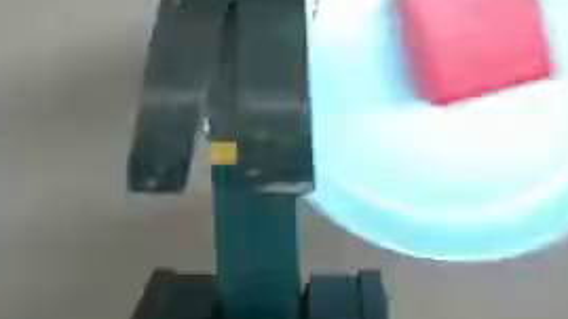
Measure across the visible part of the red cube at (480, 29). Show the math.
Physical size ≈ 5.3 cm
Edges: (404, 49), (541, 14)
Size in the image = sqrt((541 - 404)^2 + (49 - 14)^2) = 141 px
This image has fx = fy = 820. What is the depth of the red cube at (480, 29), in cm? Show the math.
Depth = focal length * physical size / size in the image = 820 * 5.3 / 141 = 30.8 cm
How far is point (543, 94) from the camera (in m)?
0.358
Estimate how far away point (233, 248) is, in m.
0.121
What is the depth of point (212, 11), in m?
0.123
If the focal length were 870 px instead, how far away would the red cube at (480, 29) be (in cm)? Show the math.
Depth = focal length * physical size / size in the image = 870 * 5.3 / 141 = 32.7 cm
